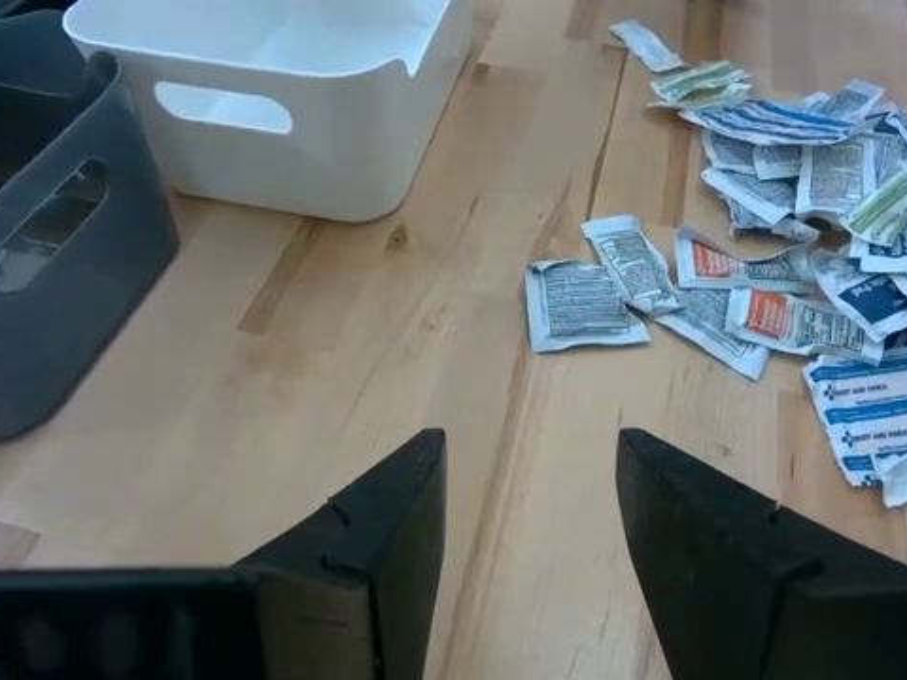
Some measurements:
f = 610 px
Measured from the fingertips, the white bin at (293, 87) is 17 centimeters away.
In the photo, the grey bin at (50, 284) is found to the left of the gripper.
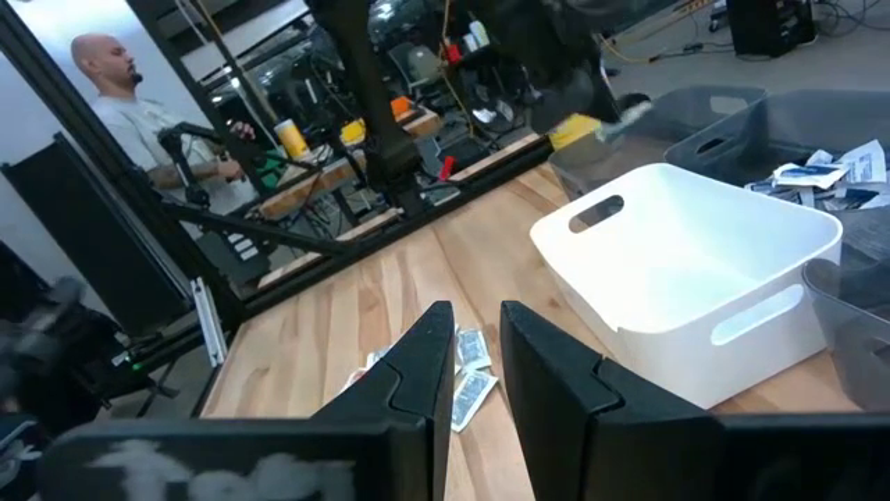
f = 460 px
Measured from the fingertips, the white bin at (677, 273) is 34 centimeters away.
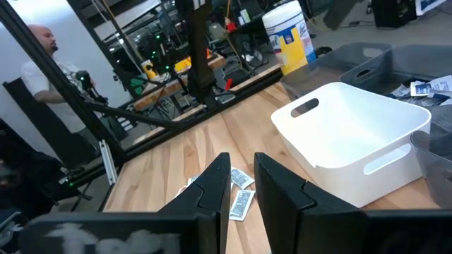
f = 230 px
Measured from the fingertips, the white bin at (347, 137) is 34 centimeters away.
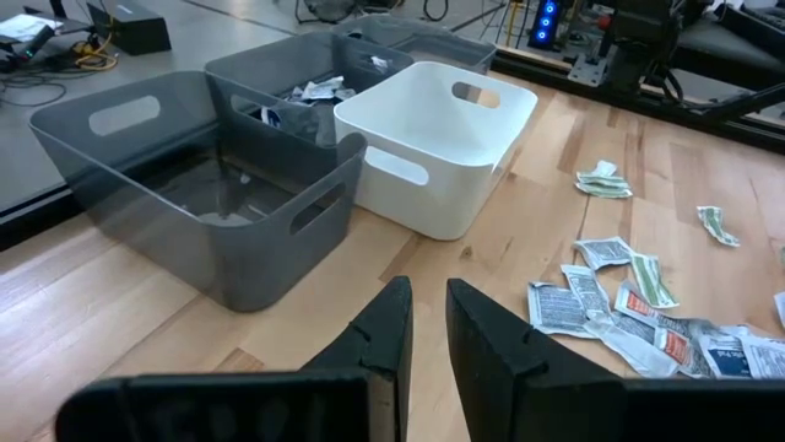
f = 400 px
Measured from the fingertips, the white bin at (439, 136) is 40 centimeters away.
